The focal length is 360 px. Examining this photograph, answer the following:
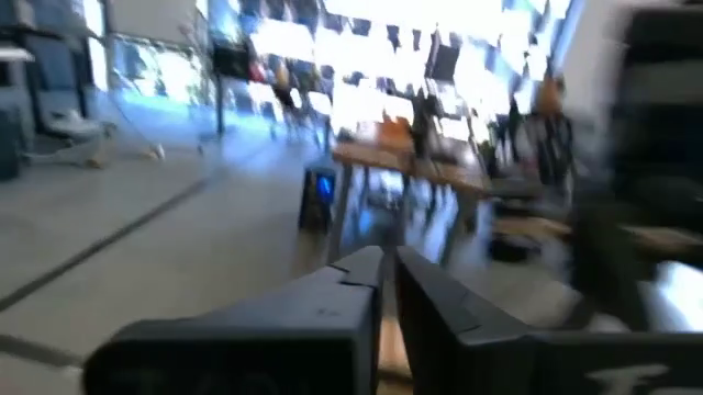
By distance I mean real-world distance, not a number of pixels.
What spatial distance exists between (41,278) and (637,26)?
2.37 meters

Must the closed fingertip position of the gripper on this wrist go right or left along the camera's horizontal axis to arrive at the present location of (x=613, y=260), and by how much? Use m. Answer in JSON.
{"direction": "right", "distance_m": 0.119}

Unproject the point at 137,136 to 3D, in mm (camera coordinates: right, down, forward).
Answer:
(-2286, -683, 3716)

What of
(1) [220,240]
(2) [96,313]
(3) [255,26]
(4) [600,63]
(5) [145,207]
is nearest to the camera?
(2) [96,313]

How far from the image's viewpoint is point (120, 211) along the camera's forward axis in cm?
244.1

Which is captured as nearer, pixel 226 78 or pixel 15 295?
pixel 15 295

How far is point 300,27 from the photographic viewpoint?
12.817 ft

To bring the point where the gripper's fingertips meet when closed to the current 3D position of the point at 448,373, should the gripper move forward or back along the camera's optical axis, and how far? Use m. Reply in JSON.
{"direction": "back", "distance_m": 0.049}

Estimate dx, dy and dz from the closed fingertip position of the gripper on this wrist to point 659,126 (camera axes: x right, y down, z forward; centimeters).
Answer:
(14.9, -5.8, 7.4)

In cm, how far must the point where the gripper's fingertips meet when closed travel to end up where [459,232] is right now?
170.9

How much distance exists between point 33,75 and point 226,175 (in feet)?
5.59

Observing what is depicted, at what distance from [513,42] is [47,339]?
4.20m

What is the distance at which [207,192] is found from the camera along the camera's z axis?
290.7cm

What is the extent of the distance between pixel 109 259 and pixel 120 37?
332.3cm

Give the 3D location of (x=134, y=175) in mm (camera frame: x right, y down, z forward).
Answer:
(-1860, -223, 2980)

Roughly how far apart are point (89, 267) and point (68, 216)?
63.9cm

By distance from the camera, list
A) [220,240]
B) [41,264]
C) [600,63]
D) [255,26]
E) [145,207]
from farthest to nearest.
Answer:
[255,26] → [600,63] → [145,207] → [220,240] → [41,264]

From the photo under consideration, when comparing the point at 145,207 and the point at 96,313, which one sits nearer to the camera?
the point at 96,313

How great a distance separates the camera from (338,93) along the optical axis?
4.11 meters

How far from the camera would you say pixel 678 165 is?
18.4cm

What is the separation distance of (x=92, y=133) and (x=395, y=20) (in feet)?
10.60

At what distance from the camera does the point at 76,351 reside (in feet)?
4.62

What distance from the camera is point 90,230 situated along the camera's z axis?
2.17 metres

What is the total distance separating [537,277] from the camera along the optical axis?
7.900ft

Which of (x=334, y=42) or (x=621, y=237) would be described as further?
(x=334, y=42)

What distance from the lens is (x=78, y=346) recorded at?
1436 millimetres

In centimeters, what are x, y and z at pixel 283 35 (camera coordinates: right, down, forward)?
(-79.3, -184.9, 394.9)
